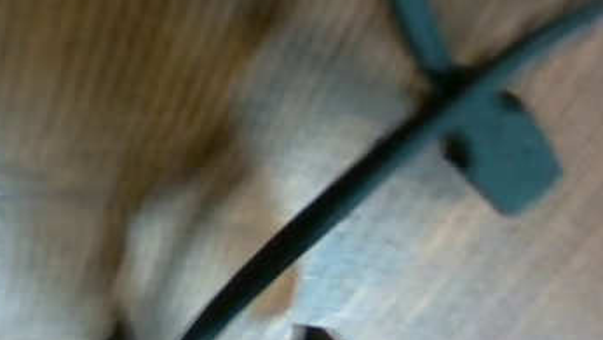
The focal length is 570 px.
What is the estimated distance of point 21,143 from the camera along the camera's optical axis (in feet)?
0.228

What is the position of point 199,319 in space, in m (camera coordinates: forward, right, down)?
(0.095, -0.017, 0.025)

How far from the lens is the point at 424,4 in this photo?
7.6 centimetres

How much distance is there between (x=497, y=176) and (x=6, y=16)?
0.247 feet

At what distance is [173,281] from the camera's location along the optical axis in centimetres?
9.1

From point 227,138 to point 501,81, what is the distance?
0.040 m

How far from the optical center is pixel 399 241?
10.1 centimetres

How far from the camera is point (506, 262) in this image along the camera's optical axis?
11.3 centimetres

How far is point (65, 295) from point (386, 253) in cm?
5.4

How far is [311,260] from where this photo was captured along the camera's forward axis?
9.8 centimetres

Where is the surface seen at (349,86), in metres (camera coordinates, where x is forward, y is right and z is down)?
(0.080, 0.006, -0.012)

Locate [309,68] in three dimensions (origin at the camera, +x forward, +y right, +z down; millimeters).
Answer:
(77, 1, -14)

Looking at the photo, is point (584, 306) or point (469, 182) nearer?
point (469, 182)

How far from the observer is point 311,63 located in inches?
3.00

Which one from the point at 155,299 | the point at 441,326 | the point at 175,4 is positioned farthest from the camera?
the point at 441,326

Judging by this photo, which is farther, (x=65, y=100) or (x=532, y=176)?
(x=532, y=176)

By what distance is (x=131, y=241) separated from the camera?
8.4 centimetres

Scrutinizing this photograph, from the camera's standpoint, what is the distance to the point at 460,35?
81mm

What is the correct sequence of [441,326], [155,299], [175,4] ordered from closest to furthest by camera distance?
[175,4], [155,299], [441,326]

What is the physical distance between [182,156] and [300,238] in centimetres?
2.4

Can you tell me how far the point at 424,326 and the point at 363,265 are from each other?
0.082 feet

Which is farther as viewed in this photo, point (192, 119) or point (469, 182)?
point (469, 182)
